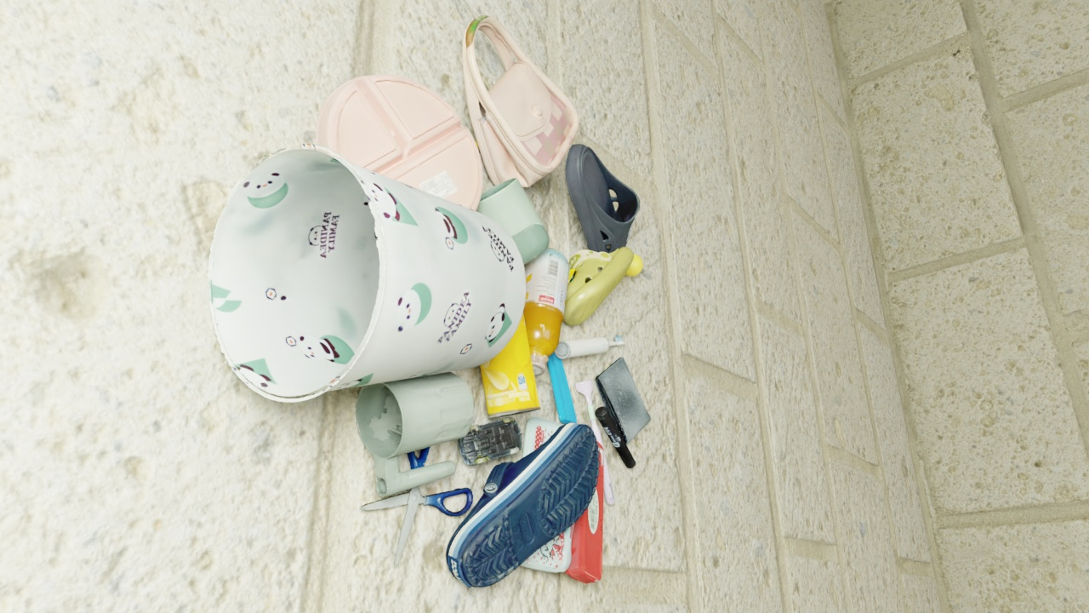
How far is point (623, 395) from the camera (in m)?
1.253
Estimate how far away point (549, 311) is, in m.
1.069
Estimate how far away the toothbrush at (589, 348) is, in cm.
121.8
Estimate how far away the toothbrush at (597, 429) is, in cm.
117.5
